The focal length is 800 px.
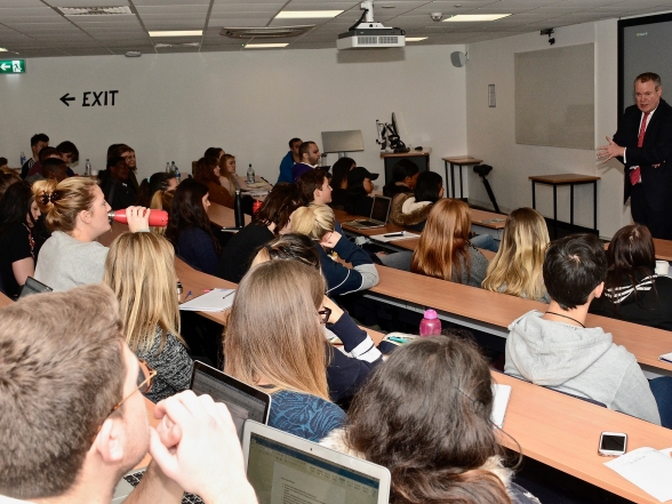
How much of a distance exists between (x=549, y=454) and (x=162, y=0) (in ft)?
15.8

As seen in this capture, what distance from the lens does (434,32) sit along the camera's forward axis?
990 centimetres

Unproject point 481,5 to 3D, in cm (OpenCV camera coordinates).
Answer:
(133, -225, 718)

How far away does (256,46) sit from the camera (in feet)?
37.5

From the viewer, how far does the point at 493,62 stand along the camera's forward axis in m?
11.9

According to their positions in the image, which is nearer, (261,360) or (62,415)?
(62,415)

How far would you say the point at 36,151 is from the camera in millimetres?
10843

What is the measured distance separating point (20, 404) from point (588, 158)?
9658mm

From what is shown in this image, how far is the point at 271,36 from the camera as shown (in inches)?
367

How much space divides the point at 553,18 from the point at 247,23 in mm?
3389

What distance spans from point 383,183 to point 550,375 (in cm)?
1050

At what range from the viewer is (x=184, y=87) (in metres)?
12.4

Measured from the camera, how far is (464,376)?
1.57 meters

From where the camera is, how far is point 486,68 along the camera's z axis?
12192 millimetres

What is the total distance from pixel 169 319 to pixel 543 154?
28.4 ft

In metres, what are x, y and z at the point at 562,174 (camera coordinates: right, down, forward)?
(3.01, -1.03, 10.47)

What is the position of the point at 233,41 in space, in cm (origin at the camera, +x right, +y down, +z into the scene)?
(-132, -272, 1031)

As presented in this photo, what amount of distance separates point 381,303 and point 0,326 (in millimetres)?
3899

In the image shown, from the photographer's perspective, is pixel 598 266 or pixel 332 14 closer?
pixel 598 266

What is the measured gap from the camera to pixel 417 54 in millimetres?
12834

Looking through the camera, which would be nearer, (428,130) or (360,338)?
(360,338)

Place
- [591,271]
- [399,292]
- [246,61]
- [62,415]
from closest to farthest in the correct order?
[62,415] < [591,271] < [399,292] < [246,61]

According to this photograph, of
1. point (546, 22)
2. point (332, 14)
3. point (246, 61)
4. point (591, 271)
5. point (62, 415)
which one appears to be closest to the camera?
point (62, 415)
